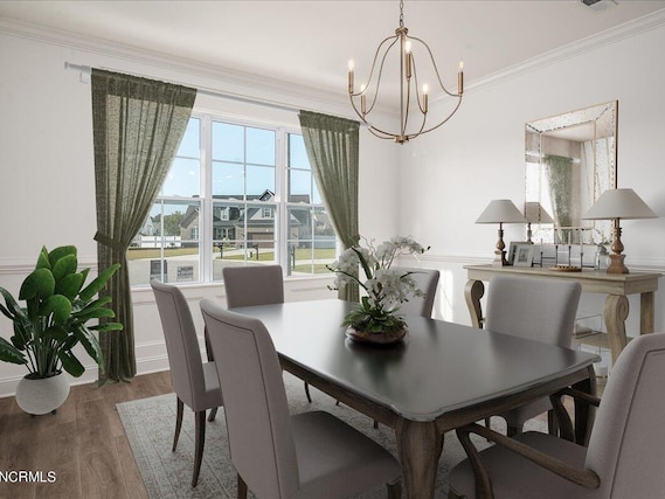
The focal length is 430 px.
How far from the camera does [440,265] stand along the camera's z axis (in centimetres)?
493

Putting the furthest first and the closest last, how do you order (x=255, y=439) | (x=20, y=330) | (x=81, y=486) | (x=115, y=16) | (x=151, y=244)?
(x=151, y=244) → (x=115, y=16) → (x=20, y=330) → (x=81, y=486) → (x=255, y=439)

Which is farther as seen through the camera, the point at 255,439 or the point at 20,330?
the point at 20,330

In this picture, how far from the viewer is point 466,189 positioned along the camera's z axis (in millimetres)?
4671

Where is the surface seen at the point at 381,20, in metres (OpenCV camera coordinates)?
(0.36, -1.70, 3.19)

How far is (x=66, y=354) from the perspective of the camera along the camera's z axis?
268cm

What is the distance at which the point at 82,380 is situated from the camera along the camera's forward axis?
3.48m

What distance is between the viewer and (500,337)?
2.05 meters

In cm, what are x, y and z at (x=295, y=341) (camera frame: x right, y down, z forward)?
(-17, 42, 195)

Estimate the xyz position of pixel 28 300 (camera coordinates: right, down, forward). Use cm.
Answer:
(-187, 32, 261)

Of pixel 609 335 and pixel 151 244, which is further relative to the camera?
pixel 151 244

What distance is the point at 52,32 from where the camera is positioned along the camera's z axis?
3.34m

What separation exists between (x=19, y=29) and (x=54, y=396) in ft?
8.96

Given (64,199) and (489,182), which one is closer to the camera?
(64,199)

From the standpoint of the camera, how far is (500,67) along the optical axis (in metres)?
4.13

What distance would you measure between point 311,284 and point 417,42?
2.61 meters

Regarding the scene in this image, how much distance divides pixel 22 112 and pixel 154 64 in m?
1.13

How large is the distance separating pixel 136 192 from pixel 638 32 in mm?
4188

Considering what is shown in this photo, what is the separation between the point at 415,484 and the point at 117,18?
3582 millimetres

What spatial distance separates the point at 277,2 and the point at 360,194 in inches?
99.4

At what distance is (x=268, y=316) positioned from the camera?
253 cm

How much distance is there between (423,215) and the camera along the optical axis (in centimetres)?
516

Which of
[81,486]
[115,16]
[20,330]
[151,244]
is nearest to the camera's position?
[81,486]
